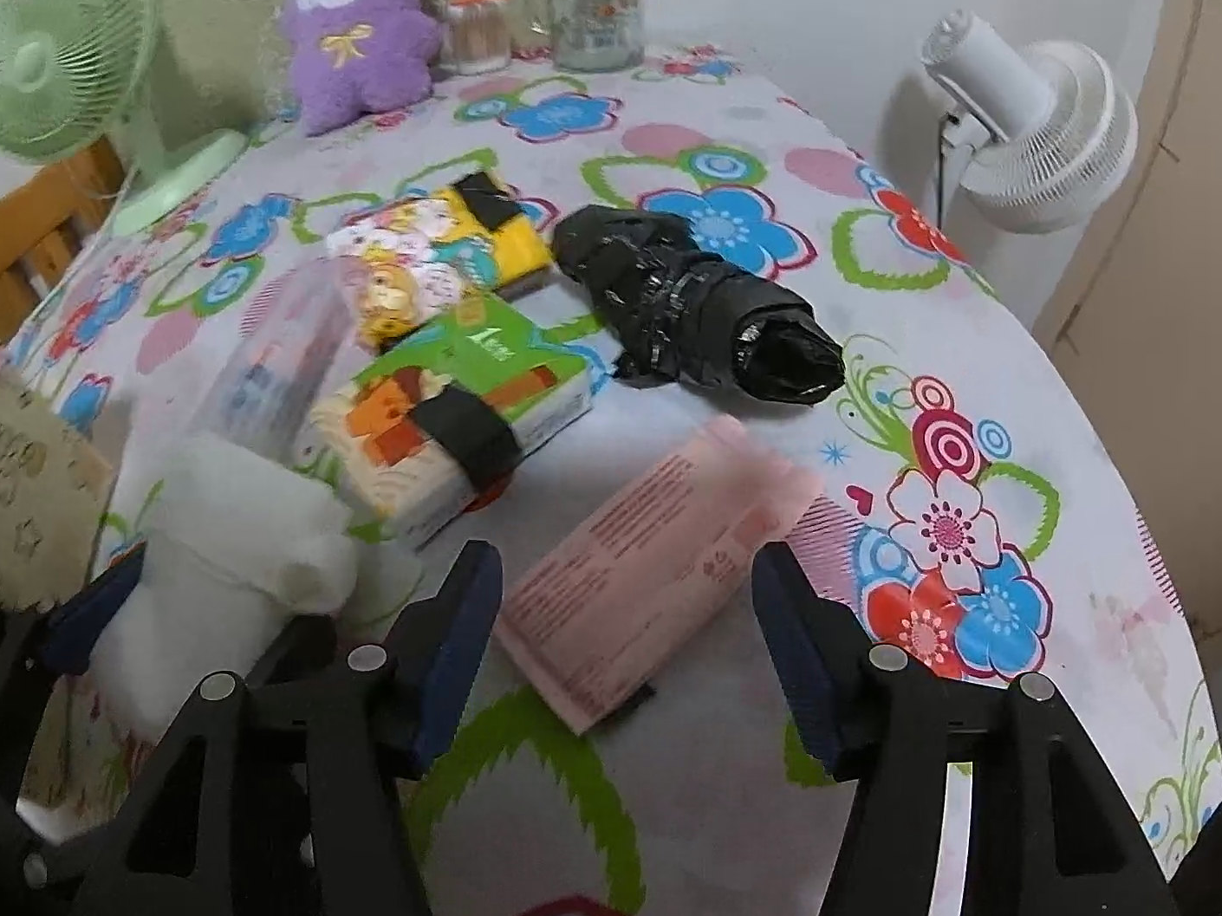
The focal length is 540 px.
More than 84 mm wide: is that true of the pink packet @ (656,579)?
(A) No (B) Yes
(A)
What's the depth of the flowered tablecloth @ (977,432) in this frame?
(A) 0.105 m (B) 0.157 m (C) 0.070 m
(B)
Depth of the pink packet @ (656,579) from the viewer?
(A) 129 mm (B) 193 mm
(A)
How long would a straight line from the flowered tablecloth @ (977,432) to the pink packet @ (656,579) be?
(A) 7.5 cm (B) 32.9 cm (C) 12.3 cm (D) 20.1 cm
(C)
